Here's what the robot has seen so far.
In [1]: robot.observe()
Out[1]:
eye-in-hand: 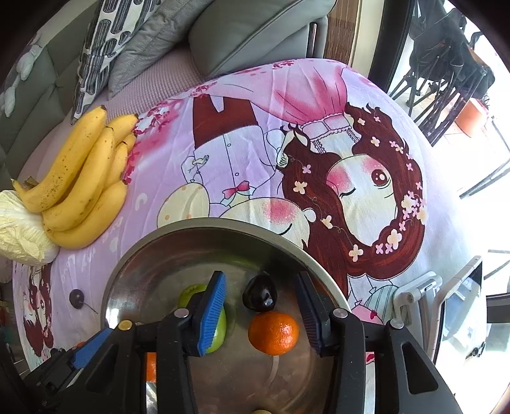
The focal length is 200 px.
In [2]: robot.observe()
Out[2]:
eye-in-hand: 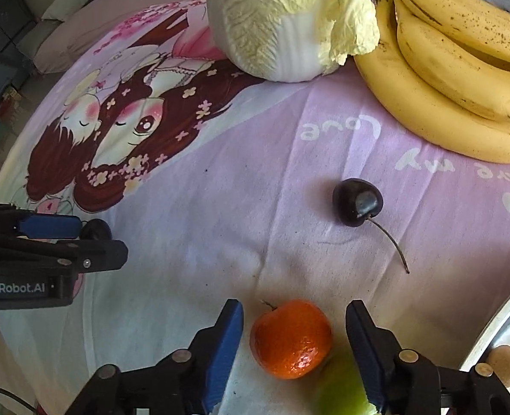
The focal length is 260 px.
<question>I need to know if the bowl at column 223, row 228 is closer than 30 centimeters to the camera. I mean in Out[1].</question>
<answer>Yep.</answer>
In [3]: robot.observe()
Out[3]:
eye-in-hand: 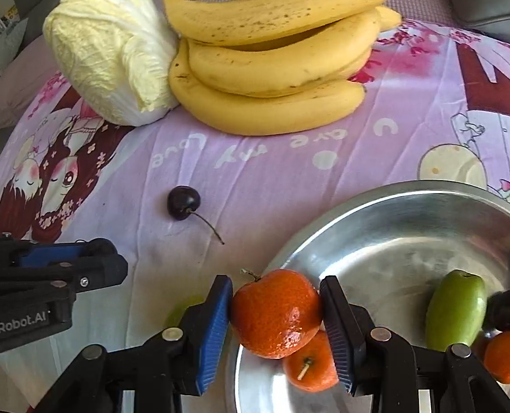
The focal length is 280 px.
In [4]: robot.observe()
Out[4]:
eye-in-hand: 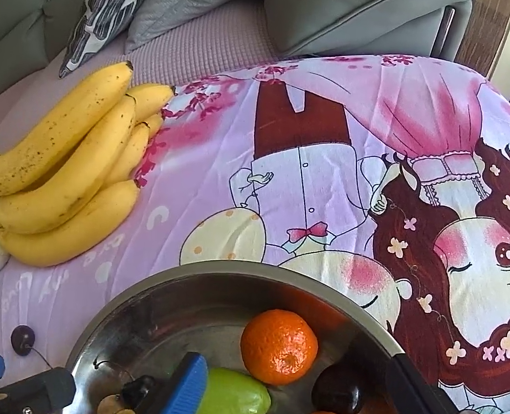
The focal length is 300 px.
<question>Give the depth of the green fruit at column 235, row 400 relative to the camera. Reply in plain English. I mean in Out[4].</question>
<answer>It's about 12.4 centimeters away.</answer>
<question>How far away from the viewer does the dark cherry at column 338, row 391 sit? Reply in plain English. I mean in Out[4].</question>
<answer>That's 12.4 centimeters.</answer>
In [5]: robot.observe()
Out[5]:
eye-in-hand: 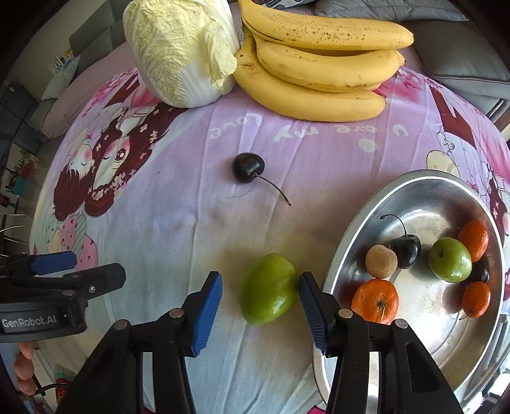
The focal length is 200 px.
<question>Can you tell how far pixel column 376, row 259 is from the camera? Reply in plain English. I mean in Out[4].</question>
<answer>17.3 centimeters or so.</answer>
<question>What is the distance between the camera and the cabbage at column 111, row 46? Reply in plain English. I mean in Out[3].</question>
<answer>About 16.0 centimeters.</answer>
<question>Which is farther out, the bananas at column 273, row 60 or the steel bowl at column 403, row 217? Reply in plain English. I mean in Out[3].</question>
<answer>The bananas sits farther back.</answer>
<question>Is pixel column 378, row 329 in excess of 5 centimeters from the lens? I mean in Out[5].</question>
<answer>Yep.</answer>
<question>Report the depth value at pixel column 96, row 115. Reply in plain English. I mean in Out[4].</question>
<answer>Pixel column 96, row 115 sits about 20.2 centimeters away.</answer>
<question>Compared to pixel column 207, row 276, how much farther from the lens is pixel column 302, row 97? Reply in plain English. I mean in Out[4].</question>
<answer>11.4 centimeters more distance.</answer>
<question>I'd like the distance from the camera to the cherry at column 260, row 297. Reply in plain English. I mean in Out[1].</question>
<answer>Roughly 13.5 centimeters.</answer>
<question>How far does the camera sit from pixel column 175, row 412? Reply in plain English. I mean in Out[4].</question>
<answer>The camera is 7.1 centimeters from pixel column 175, row 412.</answer>
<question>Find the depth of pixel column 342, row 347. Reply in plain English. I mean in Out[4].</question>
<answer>About 14.2 centimeters.</answer>
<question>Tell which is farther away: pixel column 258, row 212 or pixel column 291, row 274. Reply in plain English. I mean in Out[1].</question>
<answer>My answer is pixel column 258, row 212.</answer>
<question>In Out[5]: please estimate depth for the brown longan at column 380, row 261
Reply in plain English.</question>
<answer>It's about 11.7 centimeters away.</answer>
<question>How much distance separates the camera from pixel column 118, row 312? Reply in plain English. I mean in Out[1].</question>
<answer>It's about 14.4 centimeters away.</answer>
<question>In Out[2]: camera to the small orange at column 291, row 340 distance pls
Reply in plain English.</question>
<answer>The depth is 10.2 centimeters.</answer>
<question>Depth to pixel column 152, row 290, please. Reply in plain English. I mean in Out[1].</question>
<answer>I'd say 16.6 centimeters.</answer>
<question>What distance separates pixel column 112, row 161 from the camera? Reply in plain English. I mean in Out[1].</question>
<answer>I'd estimate 18.7 centimeters.</answer>
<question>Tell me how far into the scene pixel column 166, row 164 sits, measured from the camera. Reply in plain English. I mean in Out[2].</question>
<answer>Pixel column 166, row 164 sits about 19.3 centimeters away.</answer>
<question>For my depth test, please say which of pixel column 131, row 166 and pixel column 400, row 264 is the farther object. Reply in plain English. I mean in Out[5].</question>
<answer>Pixel column 131, row 166 is the farther one.</answer>
